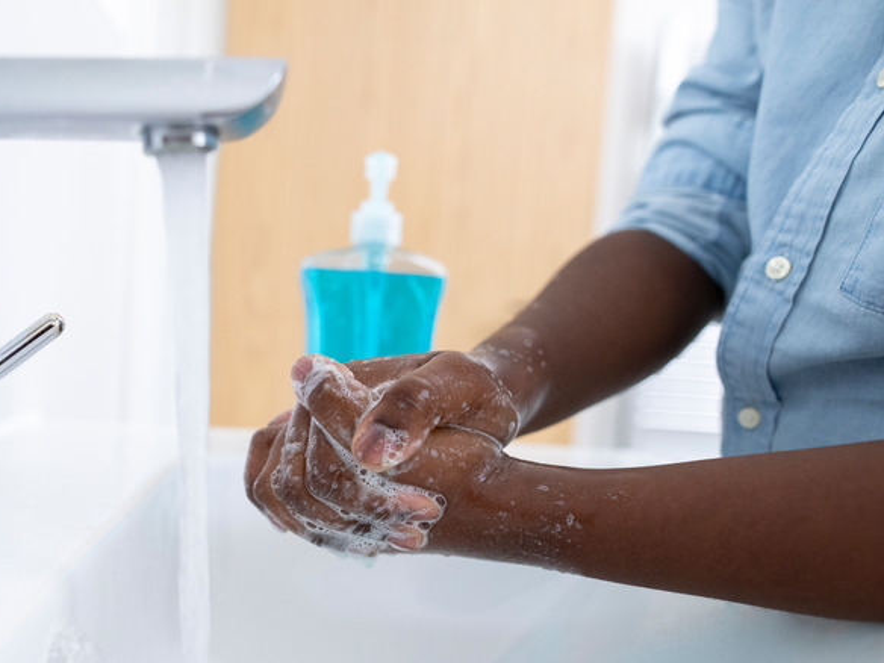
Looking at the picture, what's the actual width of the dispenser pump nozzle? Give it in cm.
3 centimetres

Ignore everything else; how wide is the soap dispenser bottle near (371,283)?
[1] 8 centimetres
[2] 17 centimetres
1

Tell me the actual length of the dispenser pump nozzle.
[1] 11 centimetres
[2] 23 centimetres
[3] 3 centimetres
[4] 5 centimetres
4

